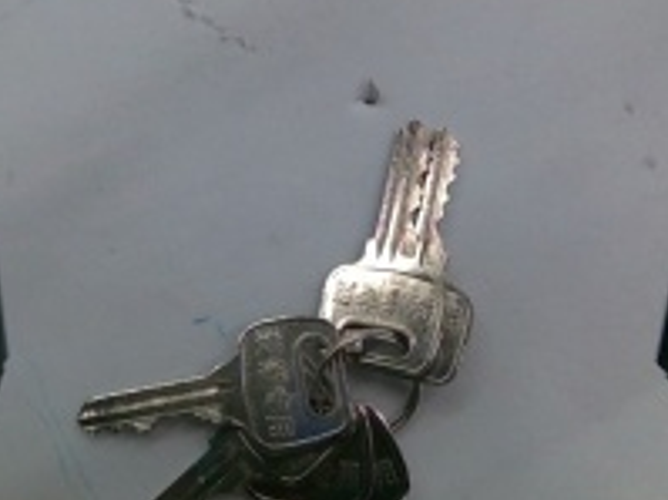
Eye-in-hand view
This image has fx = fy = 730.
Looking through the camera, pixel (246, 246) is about 15 centimetres away.
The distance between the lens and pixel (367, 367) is 14 centimetres.
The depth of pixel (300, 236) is 15 centimetres.
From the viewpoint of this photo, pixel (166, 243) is 15 centimetres away.
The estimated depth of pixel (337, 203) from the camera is 15 centimetres.
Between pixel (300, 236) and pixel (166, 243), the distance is 3 centimetres.
